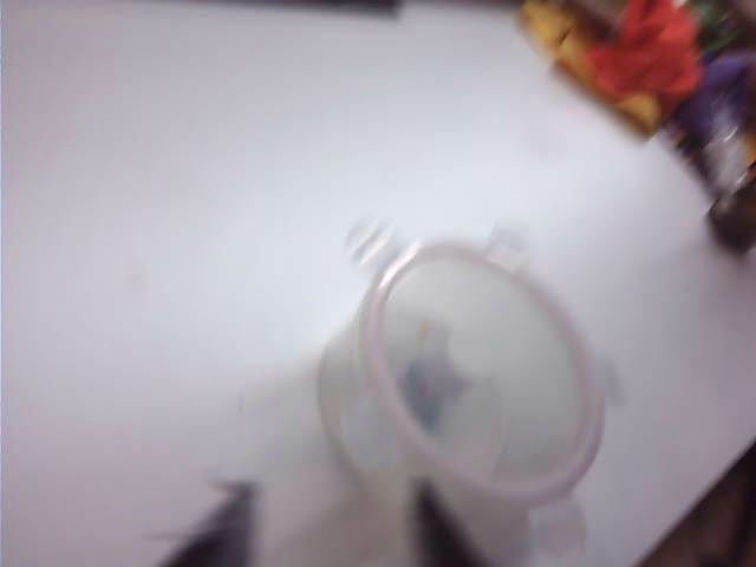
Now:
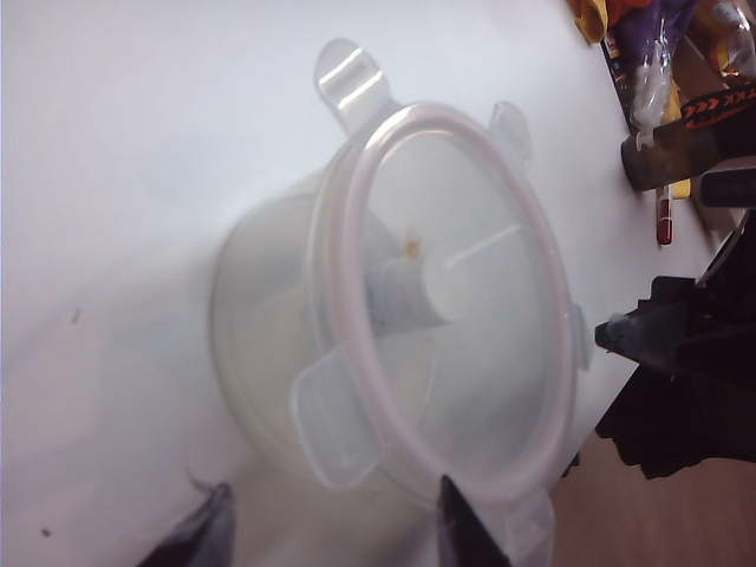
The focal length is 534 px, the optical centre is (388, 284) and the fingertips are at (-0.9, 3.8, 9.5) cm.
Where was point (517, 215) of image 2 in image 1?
[531, 299]
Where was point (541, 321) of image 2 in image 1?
[572, 372]
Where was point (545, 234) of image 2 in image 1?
[558, 308]
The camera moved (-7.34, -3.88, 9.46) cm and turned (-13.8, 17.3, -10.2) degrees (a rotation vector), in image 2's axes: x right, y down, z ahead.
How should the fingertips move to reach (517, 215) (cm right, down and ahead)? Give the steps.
In image 1: (531, 299)
Lens distortion: small
With the camera's turn undone = (531, 299) rotated by (13.8, -17.3, 10.2) degrees = (374, 181)
Disparity in x = 374 - 517 = -143 px
Pixels from centre = 374 - 388 = -14 px
Depth = (focal length * move right - pixels from centre * move ahead) / disparity = (534 * (-7.34) - (-14) * 9.46) / (-143) = (-3919.56 - (-132.44)) / (-143) = -3787.12 / (-143) = 26.5 cm
Right of the camera = (x - centre x) * depth / focal length = (517 - 388) * 26.5 / 534 = 6.4 cm
Down from the camera = (y - centre y) * depth / focal length = (215 - 284) * 26.5 / 534 = -3.4 cm
Offset = (right, down, depth) - fingertips = (6.4, -3.4, 26.5) - (-0.9, 3.8, 9.5) = (7.3, -7.2, 17.0) cm
Is that point where the fingertips would close? no
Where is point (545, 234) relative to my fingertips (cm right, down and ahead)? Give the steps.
In image 1: (558, 308)
Lens distortion: small
With the camera's turn undone = (558, 308) rotated by (13.8, -17.3, 10.2) degrees = (397, 195)
Disparity in x = 397 - 545 = -148 px
Pixels from centre = 397 - 388 = 9 px
Depth = (focal length * move right - pixels from centre * move ahead) / disparity = (534 * (-7.34) - 9 * 9.46) / (-148) = (-3919.56 - 85.14) / (-148) = -4004.7 / (-148) = 27.1 cm
Right of the camera = (x - centre x) * depth / focal length = (545 - 388) * 27.1 / 534 = 8.0 cm
Down from the camera = (y - centre y) * depth / focal length = (234 - 284) * 27.1 / 534 = -2.5 cm
Offset = (right, down, depth) - fingertips = (8.0, -2.5, 27.1) - (-0.9, 3.8, 9.5) = (8.9, -6.3, 17.6) cm
Is that point where the fingertips would close? no
